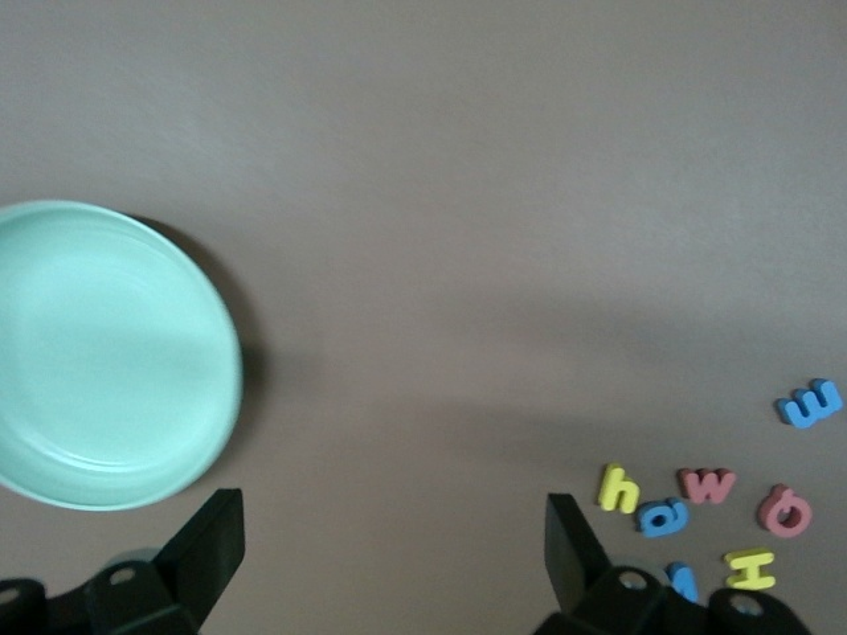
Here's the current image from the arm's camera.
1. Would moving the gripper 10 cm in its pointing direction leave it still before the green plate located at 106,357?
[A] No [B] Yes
B
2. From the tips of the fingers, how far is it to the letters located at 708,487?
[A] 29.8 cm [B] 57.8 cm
A
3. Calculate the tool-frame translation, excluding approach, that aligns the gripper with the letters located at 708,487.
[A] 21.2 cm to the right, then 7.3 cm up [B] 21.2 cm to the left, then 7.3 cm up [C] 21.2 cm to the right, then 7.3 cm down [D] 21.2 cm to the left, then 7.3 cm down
C
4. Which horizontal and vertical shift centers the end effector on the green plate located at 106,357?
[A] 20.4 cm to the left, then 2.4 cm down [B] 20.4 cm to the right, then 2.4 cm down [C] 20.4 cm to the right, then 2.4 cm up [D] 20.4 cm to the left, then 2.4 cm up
D
